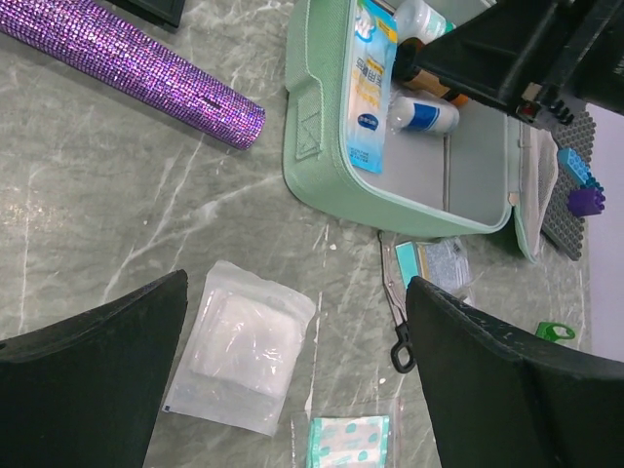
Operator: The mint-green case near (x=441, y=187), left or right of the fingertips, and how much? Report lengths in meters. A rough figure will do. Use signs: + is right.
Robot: +0.15
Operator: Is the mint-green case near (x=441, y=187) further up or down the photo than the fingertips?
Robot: up
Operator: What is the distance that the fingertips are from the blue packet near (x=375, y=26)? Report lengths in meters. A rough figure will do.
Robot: 0.33
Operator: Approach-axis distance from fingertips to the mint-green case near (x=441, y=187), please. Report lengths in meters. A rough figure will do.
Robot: 0.25
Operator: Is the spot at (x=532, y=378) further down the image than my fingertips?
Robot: yes
